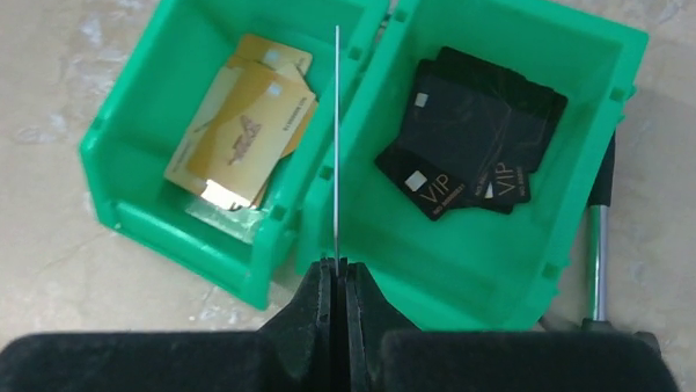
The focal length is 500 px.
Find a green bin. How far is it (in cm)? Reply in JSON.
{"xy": [466, 269], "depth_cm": 30.5}
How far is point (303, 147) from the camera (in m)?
0.252
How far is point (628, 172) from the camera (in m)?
0.306
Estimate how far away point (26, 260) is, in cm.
34.6
